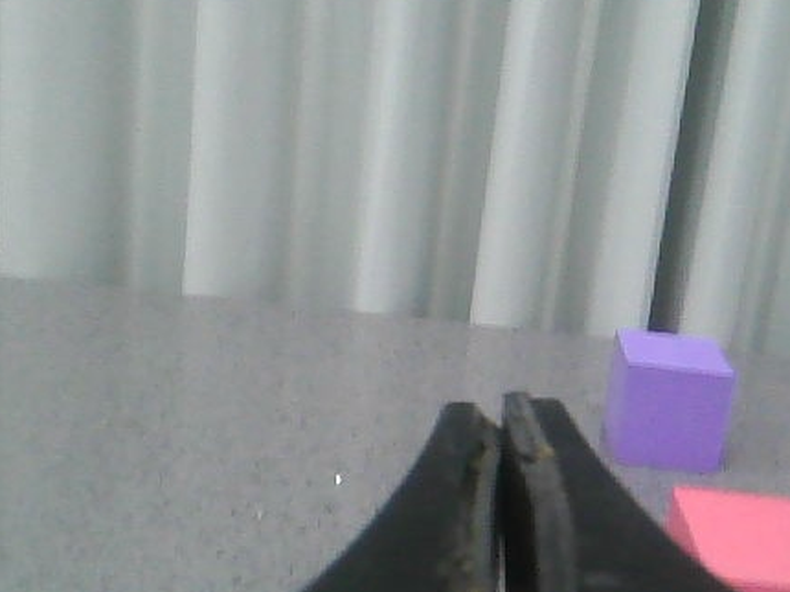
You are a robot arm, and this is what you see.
**Question:** Do you know how wide the purple block located at 669,398 is?
**Answer:** Approximately 67 mm.

**Question:** Figure out whether the pinkish-red block located at 779,552 or the purple block located at 669,398 is nearer the camera.
**Answer:** The pinkish-red block.

